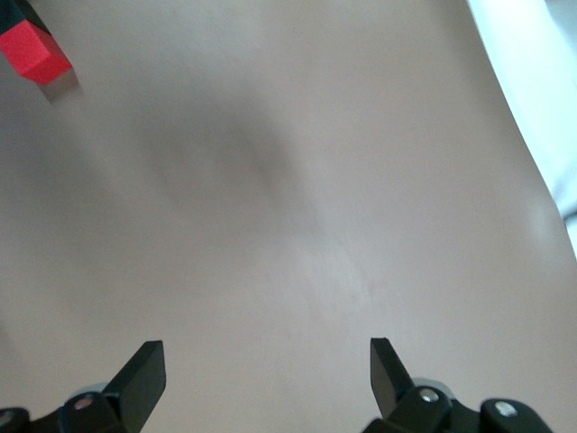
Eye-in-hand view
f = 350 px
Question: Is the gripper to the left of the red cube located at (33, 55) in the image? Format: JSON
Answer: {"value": false}

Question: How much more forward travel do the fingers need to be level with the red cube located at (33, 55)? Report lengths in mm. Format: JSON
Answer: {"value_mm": 166}

